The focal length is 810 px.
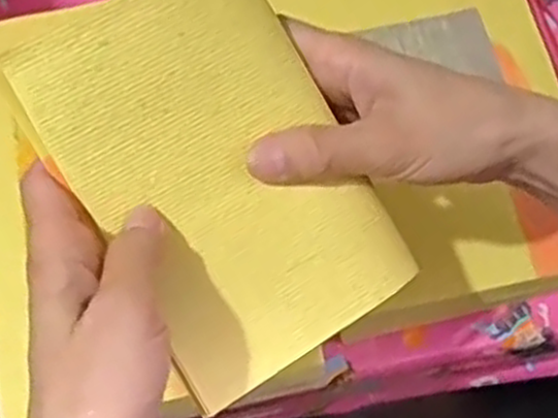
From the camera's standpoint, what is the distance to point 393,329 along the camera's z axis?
459 millimetres

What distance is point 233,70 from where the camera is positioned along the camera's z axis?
0.327 metres

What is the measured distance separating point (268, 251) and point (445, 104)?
0.094 meters

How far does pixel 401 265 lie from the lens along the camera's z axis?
349 millimetres

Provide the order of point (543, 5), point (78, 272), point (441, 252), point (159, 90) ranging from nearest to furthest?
point (78, 272) → point (159, 90) → point (441, 252) → point (543, 5)

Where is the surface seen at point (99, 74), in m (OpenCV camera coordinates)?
(-0.069, -0.051, 0.311)

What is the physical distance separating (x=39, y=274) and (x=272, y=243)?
0.311ft

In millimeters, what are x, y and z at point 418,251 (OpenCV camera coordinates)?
(78, 24, 454)

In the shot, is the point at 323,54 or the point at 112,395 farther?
the point at 323,54

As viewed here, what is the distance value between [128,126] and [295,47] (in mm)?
81

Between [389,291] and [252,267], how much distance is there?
0.060m

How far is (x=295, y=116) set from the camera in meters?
0.336

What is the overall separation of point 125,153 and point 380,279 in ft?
0.386

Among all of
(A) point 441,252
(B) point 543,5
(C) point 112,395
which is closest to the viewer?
(C) point 112,395

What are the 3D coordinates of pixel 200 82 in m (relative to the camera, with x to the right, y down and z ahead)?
(-0.031, -0.051, 0.323)

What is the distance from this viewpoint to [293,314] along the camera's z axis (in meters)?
0.331

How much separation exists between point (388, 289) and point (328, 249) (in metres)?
0.031

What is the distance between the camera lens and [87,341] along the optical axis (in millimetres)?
267

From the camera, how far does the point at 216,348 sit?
1.052 ft

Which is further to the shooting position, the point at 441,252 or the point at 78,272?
the point at 441,252

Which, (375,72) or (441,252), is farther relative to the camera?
(441,252)

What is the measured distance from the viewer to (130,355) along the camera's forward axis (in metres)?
0.265

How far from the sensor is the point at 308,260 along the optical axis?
335 millimetres
